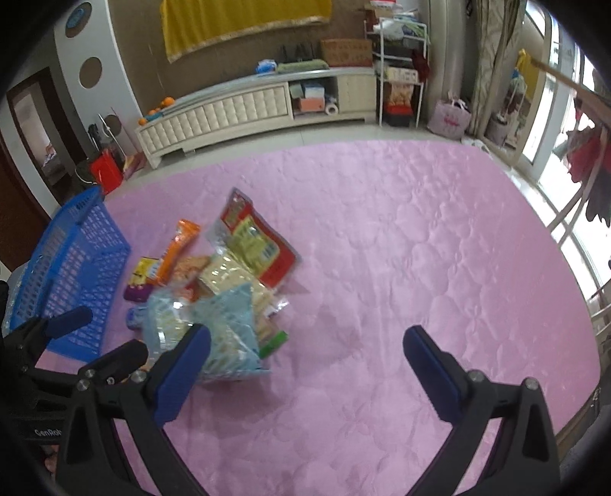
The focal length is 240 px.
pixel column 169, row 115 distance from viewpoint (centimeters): 114.7
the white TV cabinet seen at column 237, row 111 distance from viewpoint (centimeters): 125.4
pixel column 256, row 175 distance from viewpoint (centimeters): 38.8
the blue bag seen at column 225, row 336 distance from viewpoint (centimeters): 17.5
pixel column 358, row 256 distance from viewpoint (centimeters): 26.7
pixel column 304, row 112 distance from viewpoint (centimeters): 136.1
